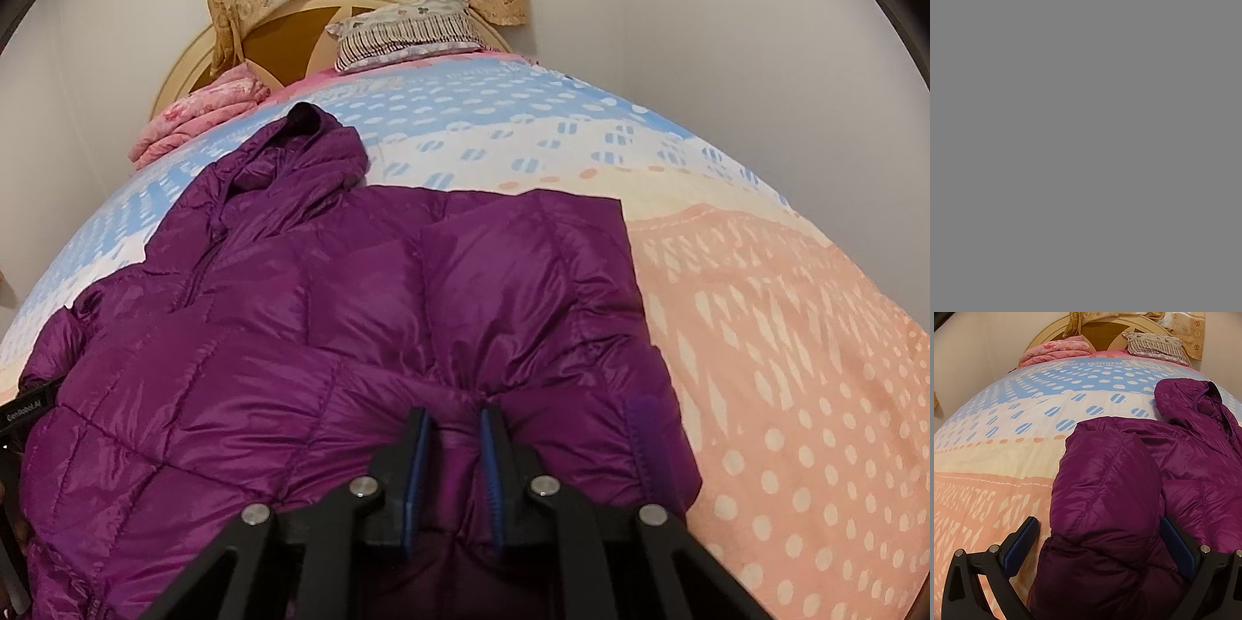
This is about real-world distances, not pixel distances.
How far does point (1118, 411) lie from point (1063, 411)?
91 millimetres

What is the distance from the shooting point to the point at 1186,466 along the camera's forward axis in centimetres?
10.7

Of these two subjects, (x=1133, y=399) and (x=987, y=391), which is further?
(x=987, y=391)

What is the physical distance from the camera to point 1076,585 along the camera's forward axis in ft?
0.180

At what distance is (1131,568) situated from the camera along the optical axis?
0.219 ft

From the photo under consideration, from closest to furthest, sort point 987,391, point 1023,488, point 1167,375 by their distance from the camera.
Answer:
point 1023,488, point 1167,375, point 987,391

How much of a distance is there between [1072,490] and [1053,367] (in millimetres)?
727

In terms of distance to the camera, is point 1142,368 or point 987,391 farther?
point 987,391

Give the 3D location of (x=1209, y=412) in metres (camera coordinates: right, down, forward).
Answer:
(0.236, -0.111, 0.197)

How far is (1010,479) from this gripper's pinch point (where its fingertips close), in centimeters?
10.1

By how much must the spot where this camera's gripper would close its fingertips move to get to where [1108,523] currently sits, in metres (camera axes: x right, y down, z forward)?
(0.001, -0.014, -0.060)

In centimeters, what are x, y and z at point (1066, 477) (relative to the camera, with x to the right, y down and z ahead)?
(-1.3, 0.7, 8.6)

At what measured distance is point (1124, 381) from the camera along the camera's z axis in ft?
1.088

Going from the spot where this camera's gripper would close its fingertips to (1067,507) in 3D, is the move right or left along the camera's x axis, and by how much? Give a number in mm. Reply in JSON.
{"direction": "left", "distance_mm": 19}

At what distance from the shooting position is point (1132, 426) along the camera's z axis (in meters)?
0.141

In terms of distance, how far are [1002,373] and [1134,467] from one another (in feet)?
6.990

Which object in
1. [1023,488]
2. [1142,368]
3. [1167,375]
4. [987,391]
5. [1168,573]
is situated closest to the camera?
[1168,573]

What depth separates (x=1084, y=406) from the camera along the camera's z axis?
0.768ft

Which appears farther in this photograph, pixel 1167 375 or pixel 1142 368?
pixel 1142 368

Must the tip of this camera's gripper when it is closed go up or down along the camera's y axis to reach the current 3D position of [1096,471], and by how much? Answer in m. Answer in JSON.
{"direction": "up", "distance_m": 0.039}

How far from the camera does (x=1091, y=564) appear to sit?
0.202 feet

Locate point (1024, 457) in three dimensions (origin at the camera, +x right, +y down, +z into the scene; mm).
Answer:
(-77, -11, 165)

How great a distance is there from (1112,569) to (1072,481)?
0.177ft

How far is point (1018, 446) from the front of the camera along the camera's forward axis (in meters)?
0.181

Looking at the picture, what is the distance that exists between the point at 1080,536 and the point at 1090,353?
1.301 meters

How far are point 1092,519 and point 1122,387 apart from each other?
0.318 metres

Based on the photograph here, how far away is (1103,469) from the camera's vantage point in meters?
0.083
